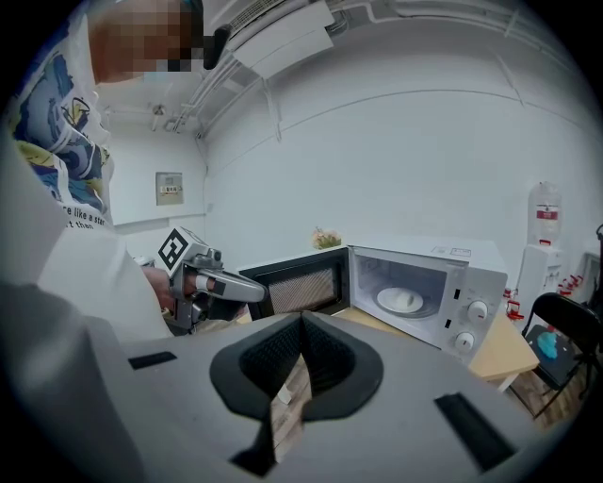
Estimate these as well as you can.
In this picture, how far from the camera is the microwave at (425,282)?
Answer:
0.44 m
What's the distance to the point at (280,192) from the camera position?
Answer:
1.41 m
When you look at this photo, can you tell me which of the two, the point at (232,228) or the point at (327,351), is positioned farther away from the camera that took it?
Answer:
the point at (232,228)
